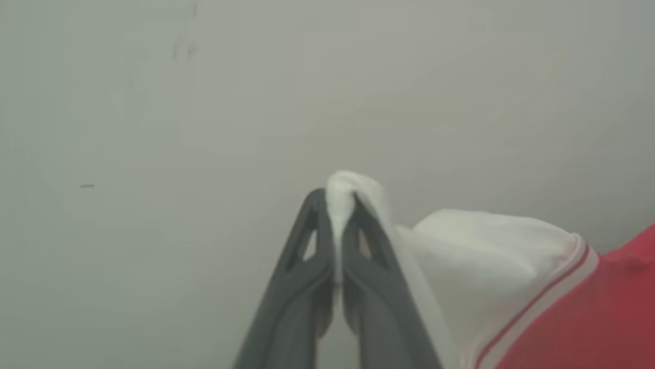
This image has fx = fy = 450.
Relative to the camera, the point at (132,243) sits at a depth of 44.3 centimeters.
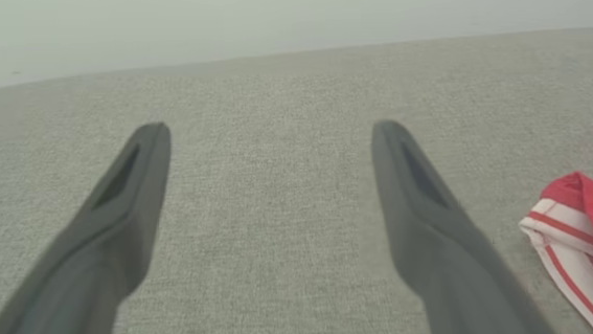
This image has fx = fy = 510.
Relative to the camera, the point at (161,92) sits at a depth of 44.8 centimeters.
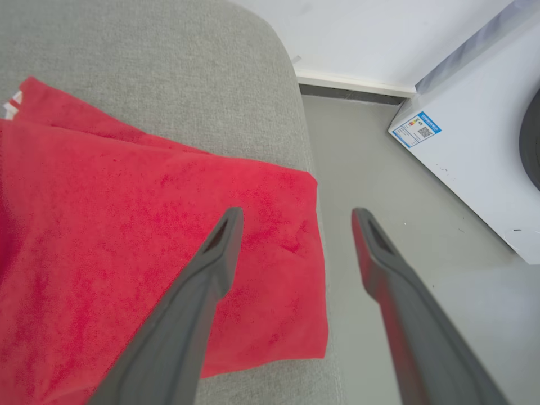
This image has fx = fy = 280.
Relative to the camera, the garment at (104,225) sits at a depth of 15.4 centimeters.
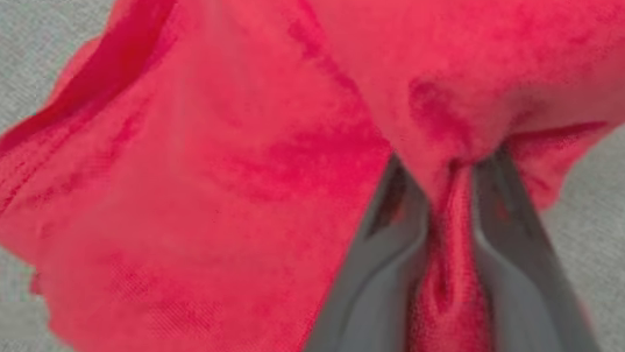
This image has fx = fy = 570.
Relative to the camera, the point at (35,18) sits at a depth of 26.6 centimeters.
